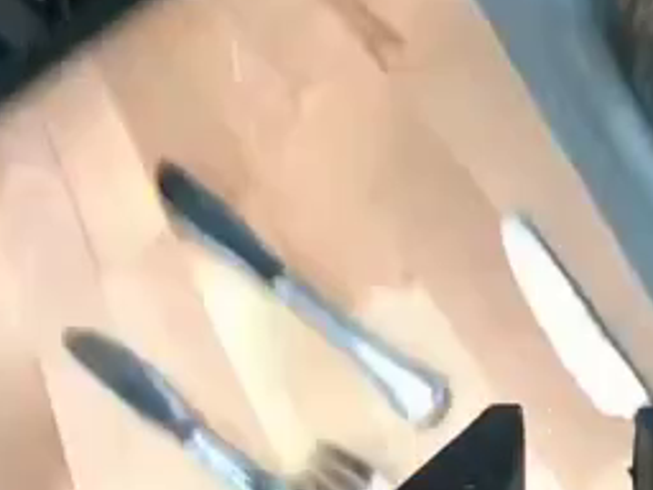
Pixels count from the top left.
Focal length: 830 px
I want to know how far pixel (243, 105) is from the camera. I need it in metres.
0.484 metres
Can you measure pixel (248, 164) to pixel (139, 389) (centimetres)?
13.0 centimetres
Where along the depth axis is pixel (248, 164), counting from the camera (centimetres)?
45.9 centimetres
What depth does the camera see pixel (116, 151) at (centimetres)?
51.6 centimetres
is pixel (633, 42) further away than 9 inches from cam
no
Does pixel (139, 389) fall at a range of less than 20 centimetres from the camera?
no
